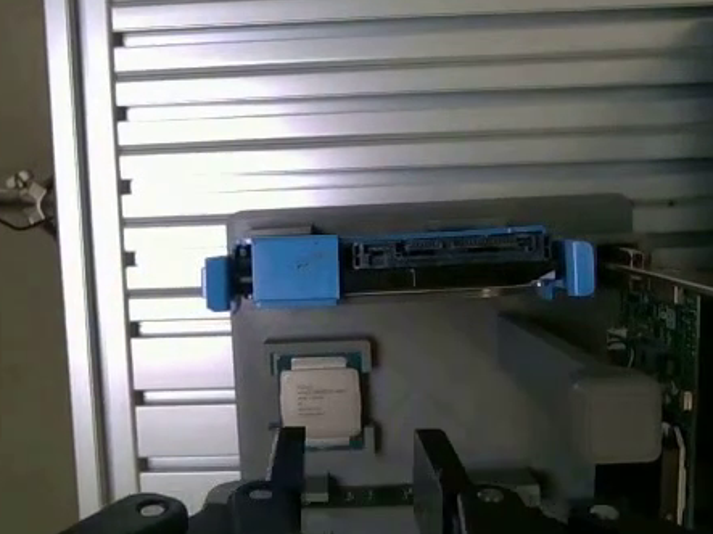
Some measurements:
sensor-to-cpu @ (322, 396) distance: 33 centimetres
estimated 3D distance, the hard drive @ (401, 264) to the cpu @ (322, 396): 15 centimetres
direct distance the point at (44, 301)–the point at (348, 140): 99 centimetres
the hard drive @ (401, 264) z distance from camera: 19 centimetres
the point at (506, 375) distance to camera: 34 centimetres
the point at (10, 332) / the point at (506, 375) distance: 108 centimetres
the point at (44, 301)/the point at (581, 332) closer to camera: the point at (581, 332)
